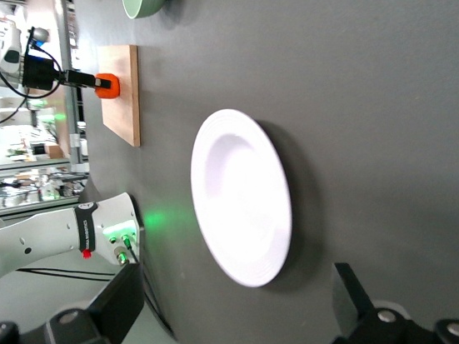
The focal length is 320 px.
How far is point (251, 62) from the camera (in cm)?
38.9
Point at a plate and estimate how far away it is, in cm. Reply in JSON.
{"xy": [241, 198], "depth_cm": 42.0}
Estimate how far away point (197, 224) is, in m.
0.568
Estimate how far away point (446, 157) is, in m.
0.224
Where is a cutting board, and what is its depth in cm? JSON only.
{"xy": [117, 59], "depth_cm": 79.6}
